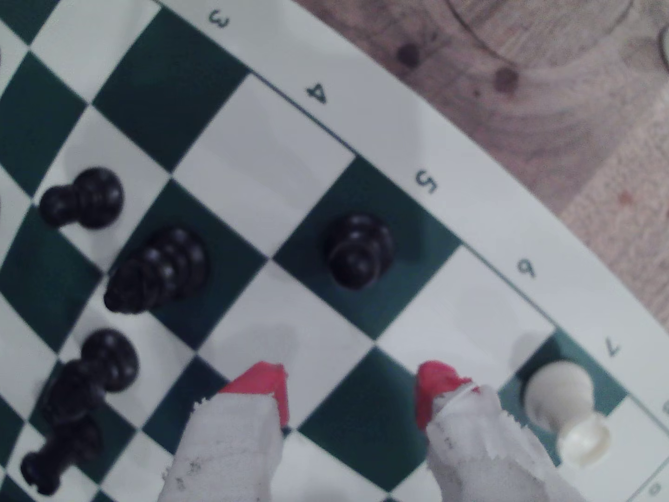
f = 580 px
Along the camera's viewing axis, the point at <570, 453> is 0.122 meters out.
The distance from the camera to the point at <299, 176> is 0.150 meters.
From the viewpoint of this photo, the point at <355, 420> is 0.159 meters away.
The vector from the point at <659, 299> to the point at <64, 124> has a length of 0.188 meters.
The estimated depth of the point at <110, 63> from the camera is 0.150 meters.
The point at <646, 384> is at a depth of 0.150 meters.
